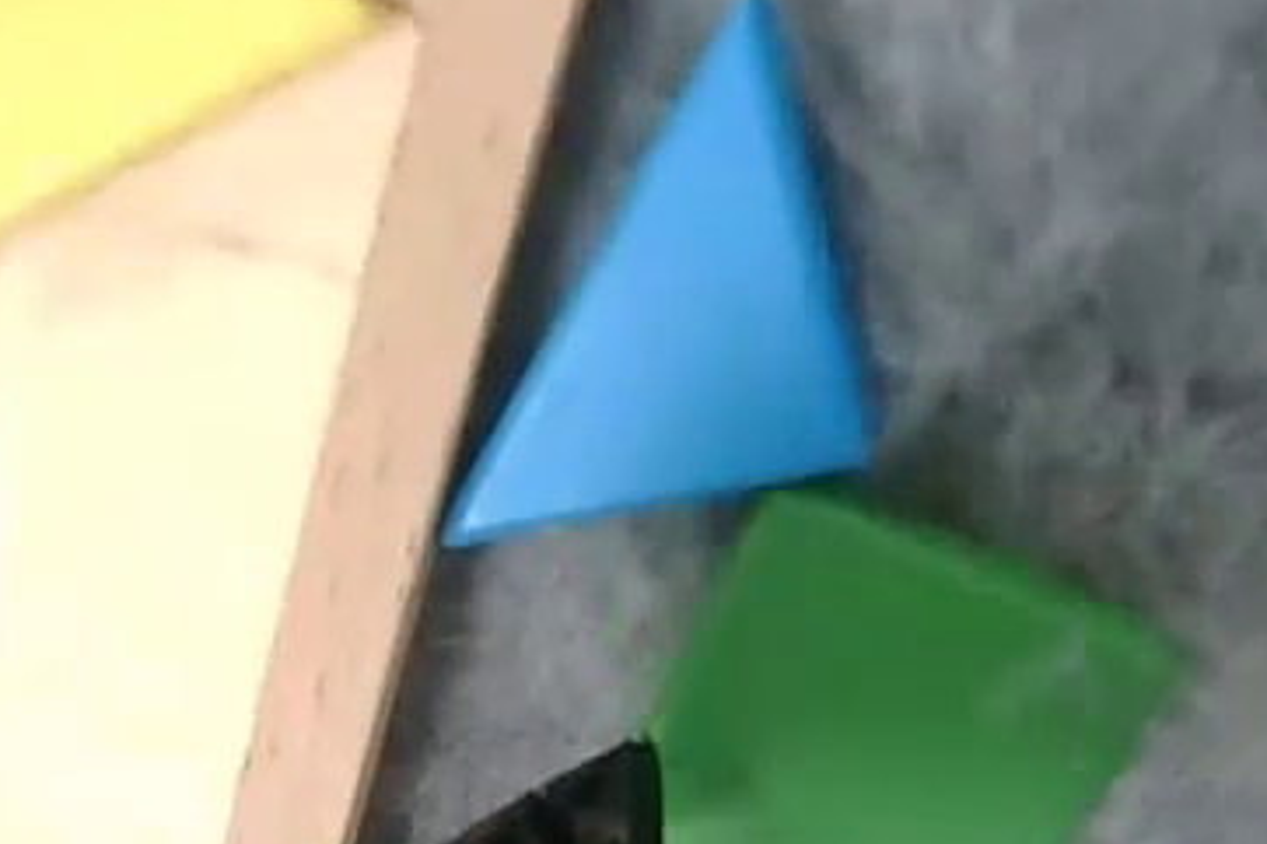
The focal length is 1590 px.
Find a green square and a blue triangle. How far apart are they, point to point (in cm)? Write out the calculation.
Green square: at (908, 730), depth ~ 12.4 cm
Blue triangle: at (680, 355), depth ~ 11.4 cm
Gap across the image ~ 3.3 cm
Depth gap = 12.4 - 11.4 = 1.0 cm
Total distance = sqrt(gap across the image**2 + depth gap**2) = sqrt(3.3**2 + 1.0**2) = 3.4 cm
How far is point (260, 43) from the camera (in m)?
0.108
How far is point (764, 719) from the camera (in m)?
0.124
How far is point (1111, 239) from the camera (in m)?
0.119
